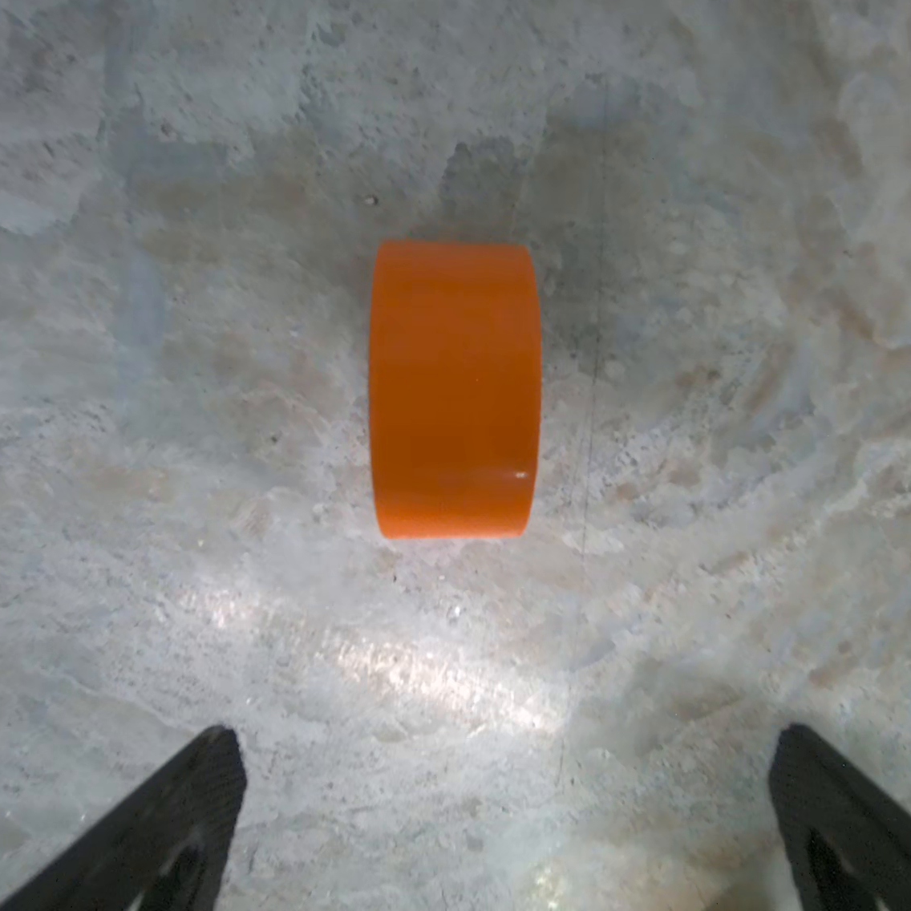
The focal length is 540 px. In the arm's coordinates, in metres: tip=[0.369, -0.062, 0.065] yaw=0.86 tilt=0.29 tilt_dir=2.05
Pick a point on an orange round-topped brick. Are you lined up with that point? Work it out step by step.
Orange round-topped brick: pixel (453, 294)
Spot straight below the gripper: (483, 592)
Gap right in the picture: about -0.007 m
Gap up in the picture: about 0.073 m
Picture right, in the arm's axes = (cos(yaw), sin(yaw)) = (cos(0.86), sin(0.86)) = (0.652, 0.758)
Picture up, in the arm's axes = (-sin(yaw), cos(yaw)) = (-0.758, 0.652)
Move = gap right * picture right + gap up * picture up = -0.007 * (0.652, 0.758) + 0.073 * (-0.758, 0.652) = (-0.060, 0.042) m
Goal = tip + move = (0.369, -0.062) + (-0.060, 0.042) = (0.309, -0.020) m
Length of the move = sqrt((-0.060)^2 + 0.042^2) = 0.073 m
Lined up (within 0.02 m)? 0.073 >= 0.02, so no
